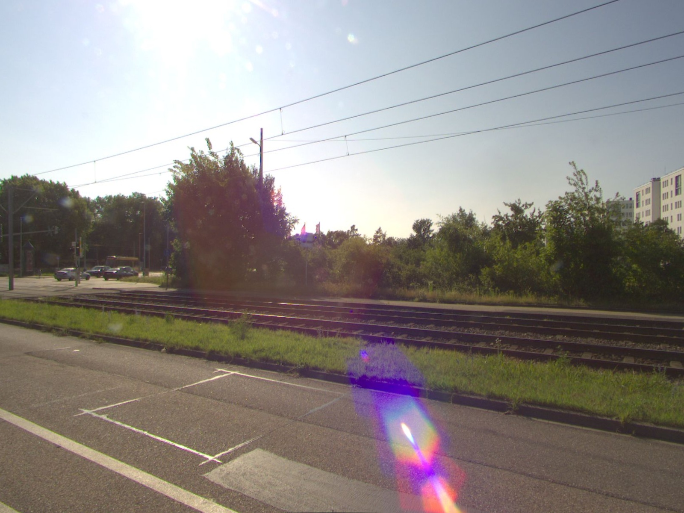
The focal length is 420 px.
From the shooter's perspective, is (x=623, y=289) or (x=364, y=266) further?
(x=364, y=266)

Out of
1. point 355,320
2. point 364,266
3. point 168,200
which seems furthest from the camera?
point 168,200

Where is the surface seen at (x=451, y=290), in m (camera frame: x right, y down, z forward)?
(5.70, 1.71, 22.15)

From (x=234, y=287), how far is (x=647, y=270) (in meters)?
23.3

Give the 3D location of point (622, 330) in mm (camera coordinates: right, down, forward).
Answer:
(7281, 1862, 11165)

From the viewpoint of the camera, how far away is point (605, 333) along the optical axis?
1009cm

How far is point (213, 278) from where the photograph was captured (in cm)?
3058

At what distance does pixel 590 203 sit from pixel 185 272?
1134 inches

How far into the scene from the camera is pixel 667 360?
780 cm

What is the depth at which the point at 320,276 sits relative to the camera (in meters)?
26.8

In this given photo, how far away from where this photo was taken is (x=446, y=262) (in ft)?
81.4

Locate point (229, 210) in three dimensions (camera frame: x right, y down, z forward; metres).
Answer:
(-8.39, -3.28, 30.87)

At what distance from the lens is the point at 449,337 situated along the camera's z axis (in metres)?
10.1

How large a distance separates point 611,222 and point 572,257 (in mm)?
2105

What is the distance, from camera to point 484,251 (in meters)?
23.8

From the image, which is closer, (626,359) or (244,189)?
(626,359)

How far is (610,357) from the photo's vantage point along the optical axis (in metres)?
8.19

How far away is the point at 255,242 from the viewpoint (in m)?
30.5

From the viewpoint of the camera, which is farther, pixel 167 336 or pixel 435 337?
pixel 435 337

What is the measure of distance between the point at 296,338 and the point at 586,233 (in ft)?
50.7

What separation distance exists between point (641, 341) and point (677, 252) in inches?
380

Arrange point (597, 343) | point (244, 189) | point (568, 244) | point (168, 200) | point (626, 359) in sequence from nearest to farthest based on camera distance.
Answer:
point (626, 359), point (597, 343), point (568, 244), point (244, 189), point (168, 200)

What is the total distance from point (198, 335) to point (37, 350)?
9.54 ft
